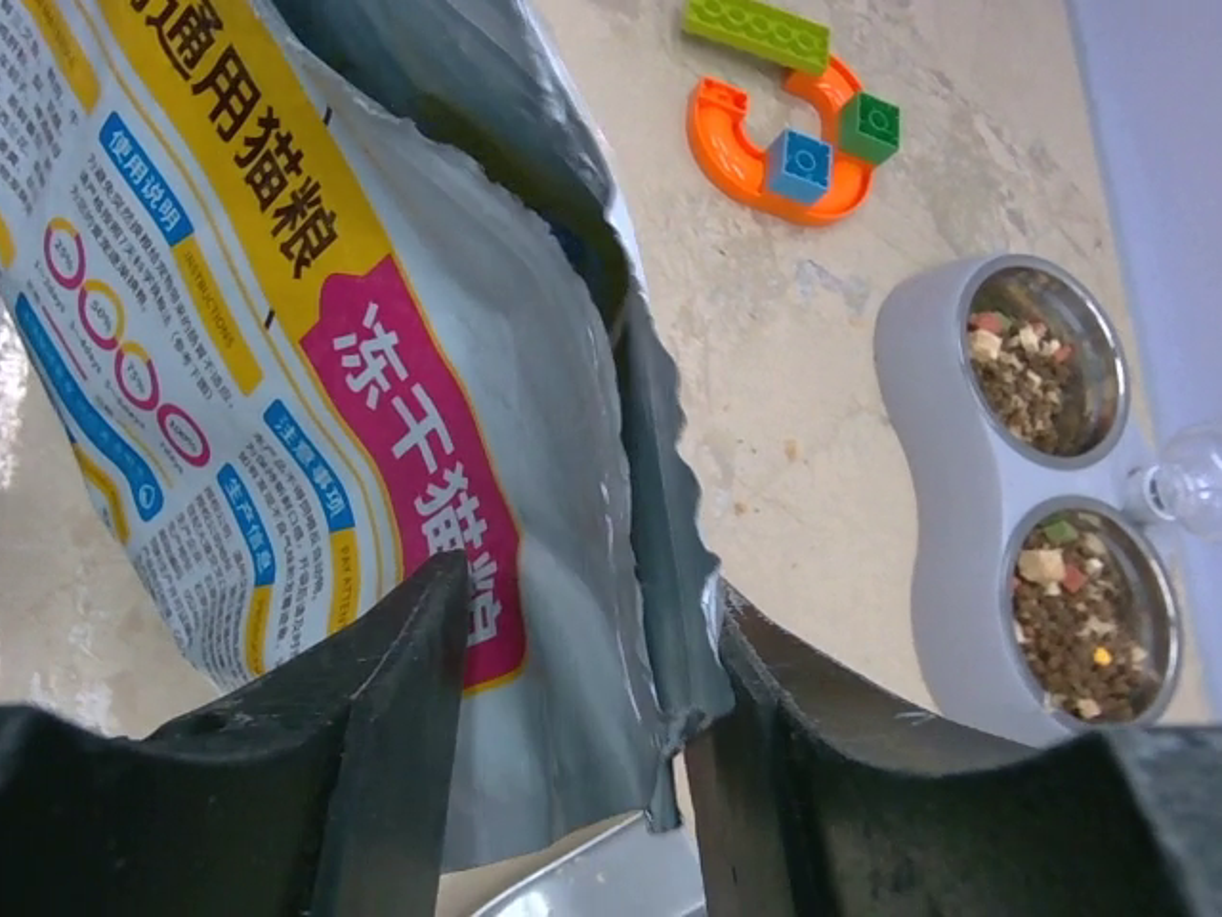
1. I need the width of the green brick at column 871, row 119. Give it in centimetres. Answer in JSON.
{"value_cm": 3.9}
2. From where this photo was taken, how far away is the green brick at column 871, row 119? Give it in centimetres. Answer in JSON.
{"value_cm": 50.6}
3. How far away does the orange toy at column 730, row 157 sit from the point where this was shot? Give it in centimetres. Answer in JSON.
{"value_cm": 49.3}
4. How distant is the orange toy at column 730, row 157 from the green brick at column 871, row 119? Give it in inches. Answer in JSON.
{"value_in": 3.7}
